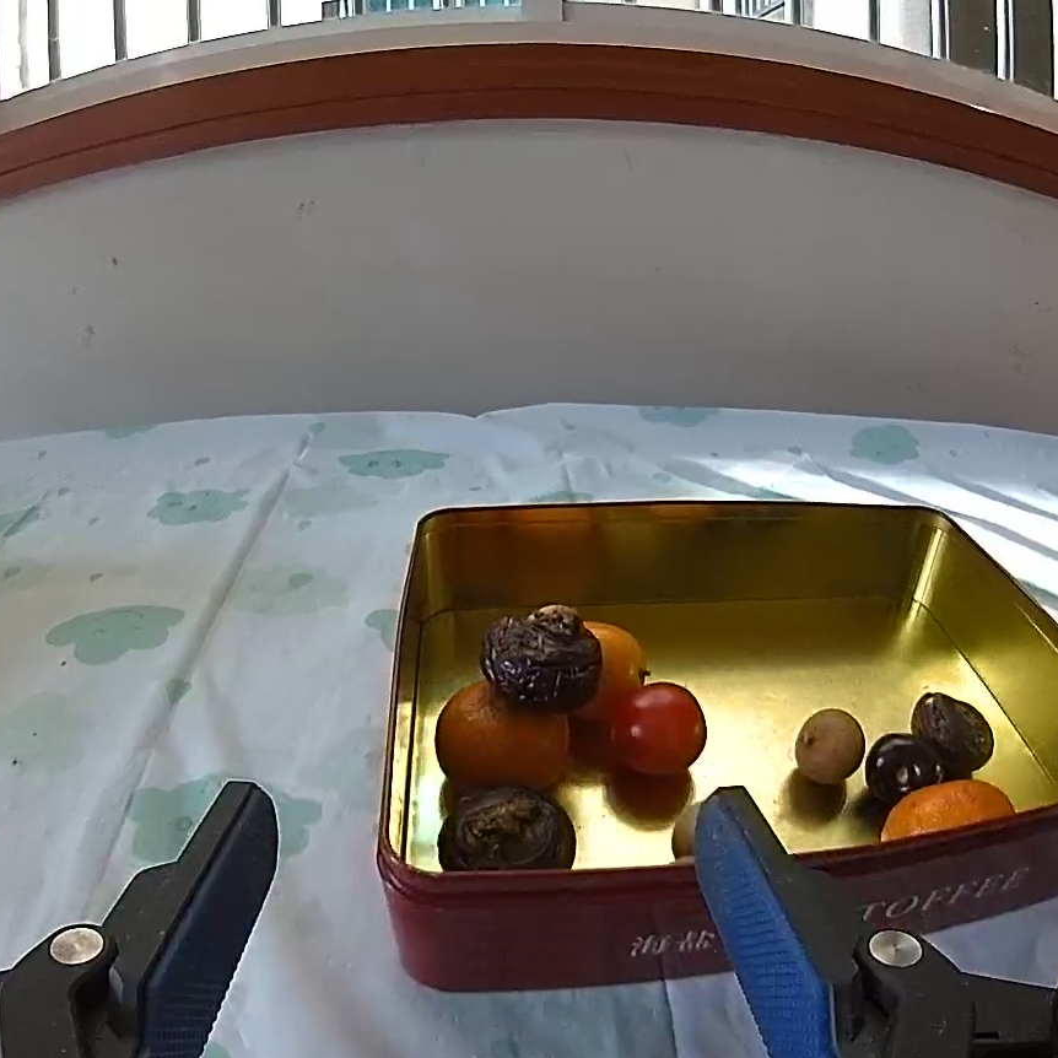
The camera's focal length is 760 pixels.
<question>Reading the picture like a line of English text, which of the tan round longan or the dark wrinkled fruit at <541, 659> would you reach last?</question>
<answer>the tan round longan</answer>
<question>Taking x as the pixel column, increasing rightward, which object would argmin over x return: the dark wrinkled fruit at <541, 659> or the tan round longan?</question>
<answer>the dark wrinkled fruit</answer>
